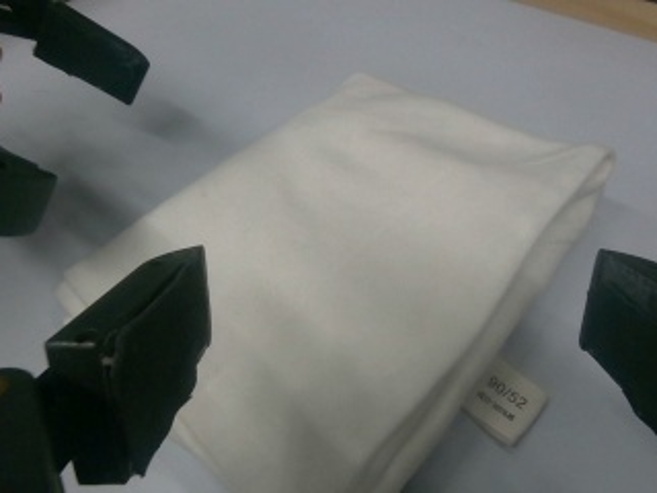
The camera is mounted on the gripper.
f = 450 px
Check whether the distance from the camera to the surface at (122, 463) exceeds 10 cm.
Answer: Nope
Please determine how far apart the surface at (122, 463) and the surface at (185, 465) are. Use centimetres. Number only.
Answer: 8.7
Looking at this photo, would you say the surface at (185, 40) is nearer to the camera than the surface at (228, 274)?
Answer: Nope
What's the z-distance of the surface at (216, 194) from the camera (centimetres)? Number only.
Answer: 17.3
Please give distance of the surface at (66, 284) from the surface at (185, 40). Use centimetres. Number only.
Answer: 21.1
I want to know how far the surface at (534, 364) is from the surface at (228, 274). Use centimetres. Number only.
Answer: 10.9
